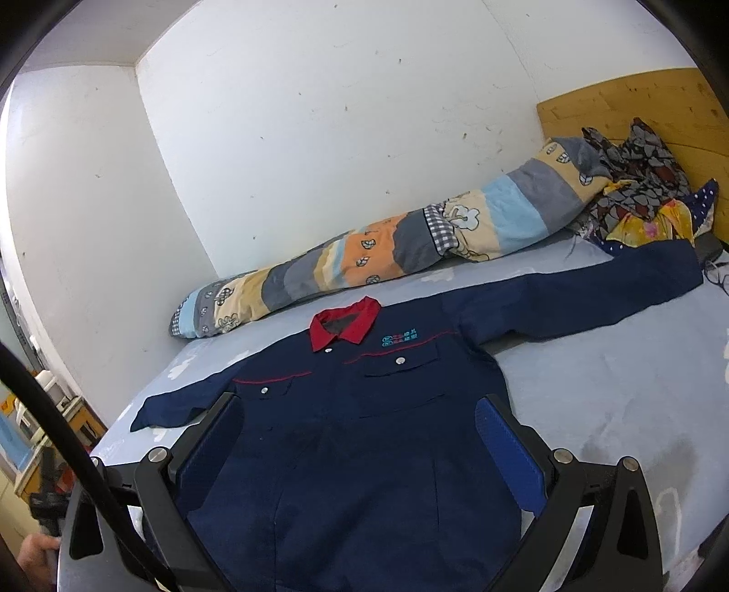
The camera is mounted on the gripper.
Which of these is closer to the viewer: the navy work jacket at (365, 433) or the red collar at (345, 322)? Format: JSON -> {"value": "navy work jacket"}
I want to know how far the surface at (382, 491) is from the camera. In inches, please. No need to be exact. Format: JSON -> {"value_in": 10}
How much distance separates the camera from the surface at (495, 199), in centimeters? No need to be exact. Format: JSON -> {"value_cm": 67}
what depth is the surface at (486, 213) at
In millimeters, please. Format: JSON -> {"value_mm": 648}
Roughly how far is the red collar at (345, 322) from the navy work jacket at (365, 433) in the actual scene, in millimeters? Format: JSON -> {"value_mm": 338}
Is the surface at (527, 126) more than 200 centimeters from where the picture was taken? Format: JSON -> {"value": false}
